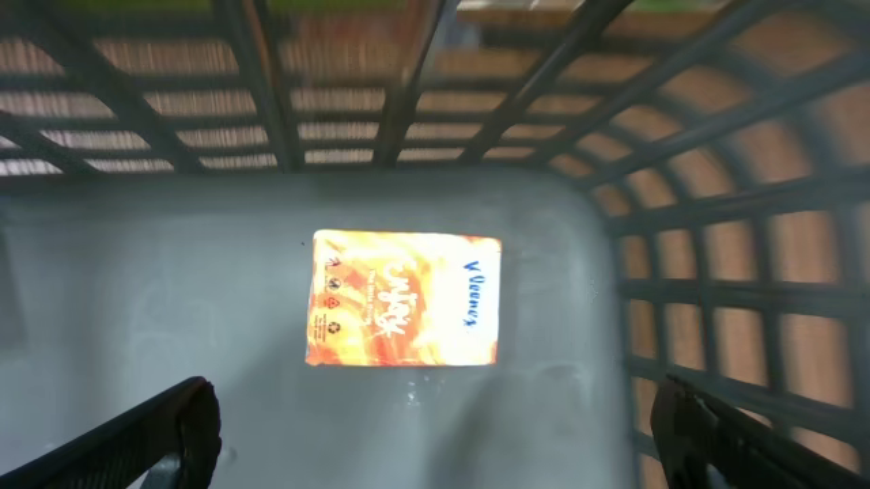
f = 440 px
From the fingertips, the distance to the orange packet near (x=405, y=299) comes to 8.3 centimeters.
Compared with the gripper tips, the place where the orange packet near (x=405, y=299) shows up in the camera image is higher.
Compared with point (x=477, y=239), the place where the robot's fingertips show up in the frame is lower.
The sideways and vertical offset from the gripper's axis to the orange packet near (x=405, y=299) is 1.1 centimeters to the left and 2.5 centimeters down.
